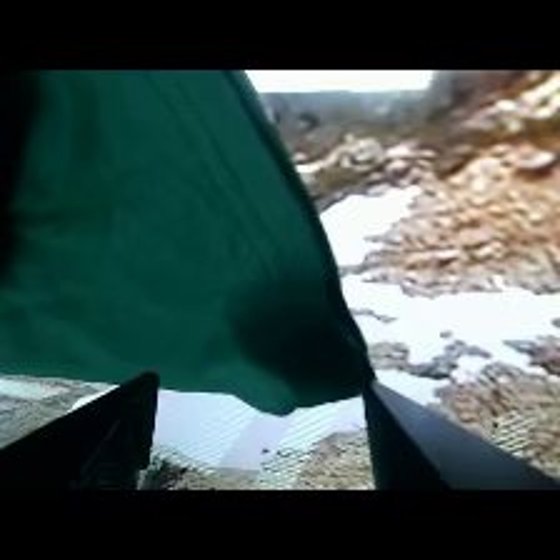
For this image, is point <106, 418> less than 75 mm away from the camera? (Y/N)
N.

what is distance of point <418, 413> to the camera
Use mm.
It's about 162 mm away.

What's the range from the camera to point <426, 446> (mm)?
It's 143 mm away.

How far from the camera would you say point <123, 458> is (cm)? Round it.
That's 17 cm.

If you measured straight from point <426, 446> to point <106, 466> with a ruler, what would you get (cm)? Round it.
Roughly 8 cm.

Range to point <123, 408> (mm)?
164 mm, roughly.

